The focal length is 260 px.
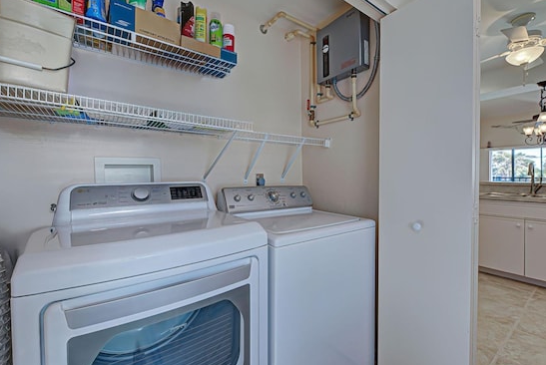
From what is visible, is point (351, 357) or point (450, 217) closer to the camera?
point (450, 217)

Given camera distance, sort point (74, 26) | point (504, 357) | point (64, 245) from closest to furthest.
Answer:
point (64, 245), point (74, 26), point (504, 357)

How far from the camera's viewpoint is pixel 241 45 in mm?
1915

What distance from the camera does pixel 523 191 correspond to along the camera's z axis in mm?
3897

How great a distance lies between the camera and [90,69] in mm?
1396

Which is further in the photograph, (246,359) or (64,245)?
(246,359)

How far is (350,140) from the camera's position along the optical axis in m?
1.86

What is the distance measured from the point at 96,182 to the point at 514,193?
17.8ft

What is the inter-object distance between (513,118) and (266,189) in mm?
5795

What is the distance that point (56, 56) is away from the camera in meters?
0.97

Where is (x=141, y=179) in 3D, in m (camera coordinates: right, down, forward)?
(-0.76, -0.02, 1.54)

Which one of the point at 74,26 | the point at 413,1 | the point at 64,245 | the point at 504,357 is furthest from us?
the point at 504,357

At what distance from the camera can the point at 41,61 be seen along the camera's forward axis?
37.1 inches

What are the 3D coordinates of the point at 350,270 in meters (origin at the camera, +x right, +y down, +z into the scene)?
(0.42, 0.48, 1.38)

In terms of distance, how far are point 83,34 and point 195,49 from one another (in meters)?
0.48

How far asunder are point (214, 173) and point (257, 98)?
67 cm

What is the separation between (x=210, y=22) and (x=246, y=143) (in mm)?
780

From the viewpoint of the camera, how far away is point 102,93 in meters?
1.43

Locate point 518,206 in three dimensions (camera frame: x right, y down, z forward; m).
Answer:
(2.91, 0.29, 2.99)

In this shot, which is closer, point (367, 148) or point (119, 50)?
point (119, 50)

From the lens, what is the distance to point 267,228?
1280 mm

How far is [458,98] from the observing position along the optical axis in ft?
3.74

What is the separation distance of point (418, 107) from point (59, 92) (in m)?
1.54
